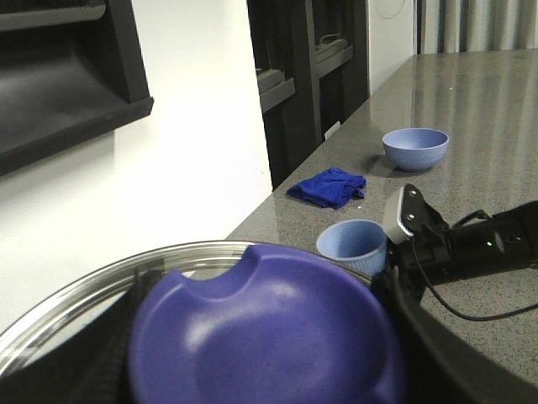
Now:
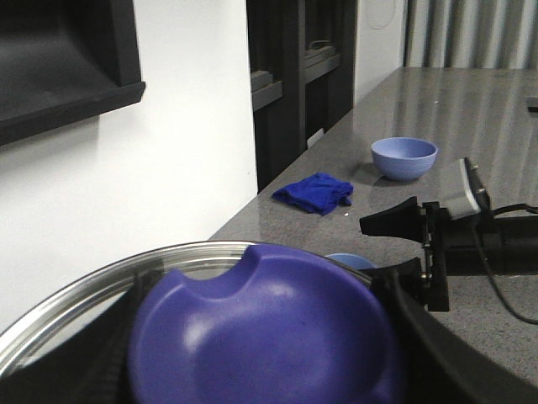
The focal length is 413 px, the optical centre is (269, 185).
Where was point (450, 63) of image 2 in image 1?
[466, 47]
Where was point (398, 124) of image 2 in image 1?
[414, 113]
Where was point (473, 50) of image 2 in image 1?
[489, 32]
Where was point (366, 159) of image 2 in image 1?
[380, 151]
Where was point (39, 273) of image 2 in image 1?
[67, 279]
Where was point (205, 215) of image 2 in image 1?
[221, 216]
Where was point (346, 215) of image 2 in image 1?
[359, 207]
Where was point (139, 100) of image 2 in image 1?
[148, 113]
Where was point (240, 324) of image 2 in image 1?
moved
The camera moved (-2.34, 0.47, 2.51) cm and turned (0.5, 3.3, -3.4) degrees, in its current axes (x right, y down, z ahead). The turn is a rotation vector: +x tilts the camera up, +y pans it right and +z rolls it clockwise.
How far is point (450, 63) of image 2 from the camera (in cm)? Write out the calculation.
Match in image 1: (466, 47)
Lens distortion: small
With the camera's turn undone = (466, 47) rotated by (-0.5, -3.3, 3.4) degrees = (444, 65)
Disparity in x = 444 - 450 = -6 px, too small to triangulate
Depth: about 241.1 cm
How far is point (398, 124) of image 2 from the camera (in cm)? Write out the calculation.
Match in image 1: (414, 113)
Lens distortion: small
With the camera's turn undone = (414, 113) rotated by (-0.5, -3.3, 3.4) degrees = (391, 126)
Disparity in x = 391 - 398 = -7 px, too small to triangulate
Depth: about 140.5 cm
